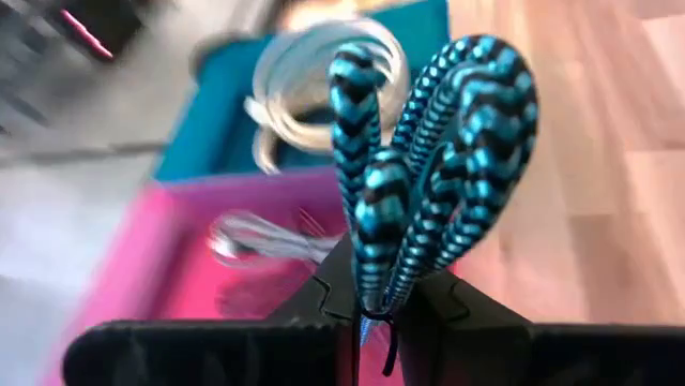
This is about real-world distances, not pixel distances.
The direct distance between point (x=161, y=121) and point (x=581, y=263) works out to two hundred thirty-seven centimetres.
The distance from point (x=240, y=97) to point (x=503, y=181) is forty-one centimetres.
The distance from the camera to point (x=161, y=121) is two hundred fourteen centimetres.
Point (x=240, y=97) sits forty-one centimetres from the camera.
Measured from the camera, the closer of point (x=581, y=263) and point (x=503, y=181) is point (x=503, y=181).
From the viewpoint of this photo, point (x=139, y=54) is two hundred eighty-one centimetres away.
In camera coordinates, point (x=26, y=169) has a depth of two hundred thirty-three centimetres.
